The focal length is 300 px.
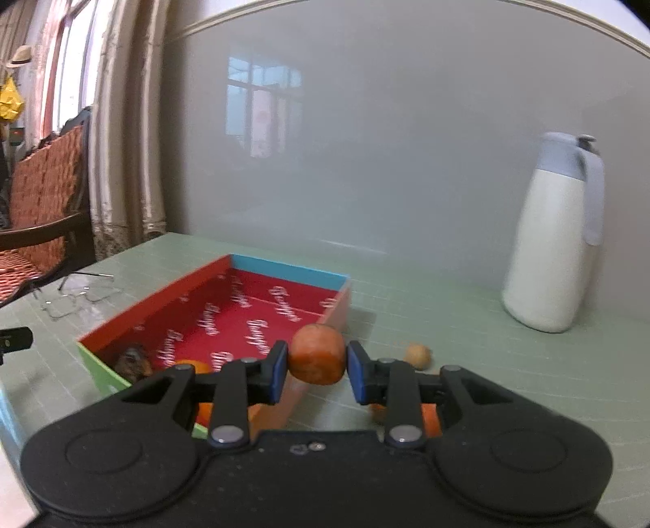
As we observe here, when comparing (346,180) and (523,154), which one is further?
(346,180)

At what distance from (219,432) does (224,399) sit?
15mm

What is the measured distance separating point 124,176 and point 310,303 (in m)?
0.615

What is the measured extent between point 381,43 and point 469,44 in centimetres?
15.5

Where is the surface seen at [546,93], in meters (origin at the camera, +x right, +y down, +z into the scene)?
(0.375, -0.302, 0.320)

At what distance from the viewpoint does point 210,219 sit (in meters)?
0.690

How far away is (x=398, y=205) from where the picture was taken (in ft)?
1.650

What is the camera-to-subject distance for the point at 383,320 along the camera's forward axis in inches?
14.68

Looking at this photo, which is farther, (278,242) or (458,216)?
(278,242)

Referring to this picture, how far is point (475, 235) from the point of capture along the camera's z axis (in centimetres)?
46.1

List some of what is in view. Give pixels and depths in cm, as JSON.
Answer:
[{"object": "orange-brown fruit", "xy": [317, 353], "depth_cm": 12.9}, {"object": "red-lined box", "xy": [260, 313], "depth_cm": 37.1}, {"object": "small tan fruit", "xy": [419, 356], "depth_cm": 27.7}, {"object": "dark fruit", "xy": [132, 364], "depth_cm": 22.1}, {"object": "white thermos jug", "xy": [557, 236], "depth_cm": 29.5}]

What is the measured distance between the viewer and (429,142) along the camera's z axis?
44.2cm

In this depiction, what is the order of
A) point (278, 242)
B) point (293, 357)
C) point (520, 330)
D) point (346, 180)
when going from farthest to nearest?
1. point (278, 242)
2. point (346, 180)
3. point (520, 330)
4. point (293, 357)

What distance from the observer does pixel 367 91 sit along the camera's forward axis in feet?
1.484

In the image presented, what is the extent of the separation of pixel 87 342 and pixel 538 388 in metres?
0.439

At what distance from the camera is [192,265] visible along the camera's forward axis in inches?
19.76

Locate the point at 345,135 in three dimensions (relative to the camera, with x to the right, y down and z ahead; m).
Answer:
(0.049, -0.252, 0.499)

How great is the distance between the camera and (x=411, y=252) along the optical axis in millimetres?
519
